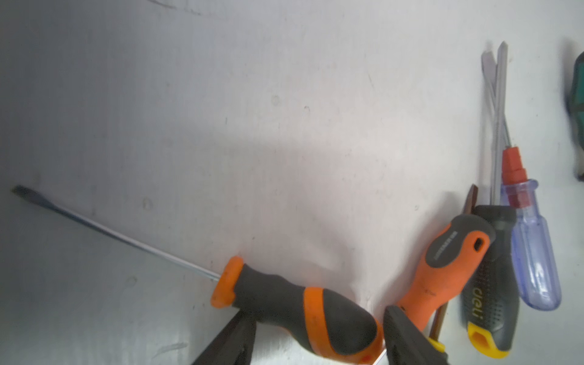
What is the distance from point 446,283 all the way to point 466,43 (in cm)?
14.4

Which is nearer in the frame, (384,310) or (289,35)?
(289,35)

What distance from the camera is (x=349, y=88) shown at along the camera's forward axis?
0.363 feet

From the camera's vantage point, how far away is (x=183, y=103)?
87 millimetres

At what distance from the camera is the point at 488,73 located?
14.1 cm

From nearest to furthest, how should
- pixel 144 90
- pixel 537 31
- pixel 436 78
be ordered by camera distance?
pixel 144 90 → pixel 436 78 → pixel 537 31

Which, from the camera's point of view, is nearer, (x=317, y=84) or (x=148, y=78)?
(x=148, y=78)

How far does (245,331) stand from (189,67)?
0.10 meters

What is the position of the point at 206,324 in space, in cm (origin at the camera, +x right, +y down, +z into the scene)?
(-4.5, 5.6, 9.2)

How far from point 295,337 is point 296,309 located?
12 millimetres

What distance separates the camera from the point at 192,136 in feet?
0.29

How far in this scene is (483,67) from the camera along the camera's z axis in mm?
140

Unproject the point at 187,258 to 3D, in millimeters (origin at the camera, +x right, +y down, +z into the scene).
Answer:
(-52, 27, 89)

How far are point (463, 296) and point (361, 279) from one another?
0.08m

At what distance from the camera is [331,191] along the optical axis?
0.11m

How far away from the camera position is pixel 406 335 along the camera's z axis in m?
0.07

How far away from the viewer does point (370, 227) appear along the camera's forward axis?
117 millimetres

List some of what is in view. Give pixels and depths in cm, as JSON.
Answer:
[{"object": "black-and-orange screwdriver", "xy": [277, 294], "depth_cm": 8.4}]
